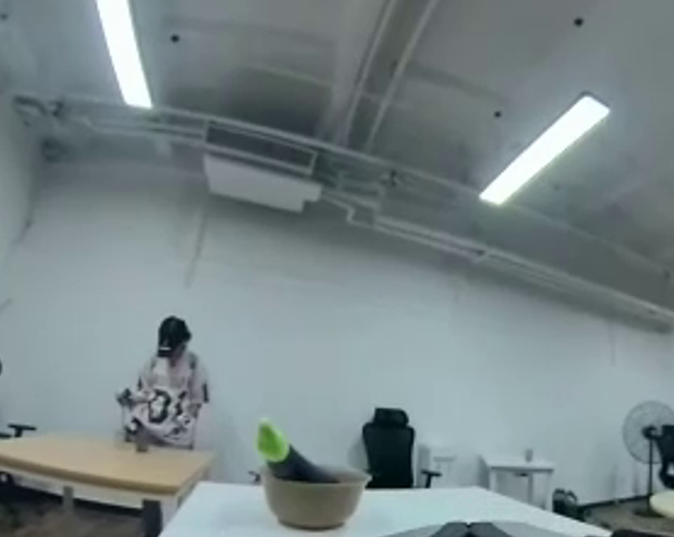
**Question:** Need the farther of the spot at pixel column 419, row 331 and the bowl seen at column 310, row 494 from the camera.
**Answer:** The spot at pixel column 419, row 331.

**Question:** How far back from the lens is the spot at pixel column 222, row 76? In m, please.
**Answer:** About 3.182 meters.

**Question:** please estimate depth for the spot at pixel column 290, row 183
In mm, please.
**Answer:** About 3399 millimeters.

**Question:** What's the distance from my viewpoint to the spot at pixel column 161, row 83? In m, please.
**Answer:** About 3.302 meters.

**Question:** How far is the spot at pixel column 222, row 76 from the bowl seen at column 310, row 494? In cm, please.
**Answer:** About 354.7 centimeters.

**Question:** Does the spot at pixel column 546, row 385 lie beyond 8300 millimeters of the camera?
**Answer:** No.

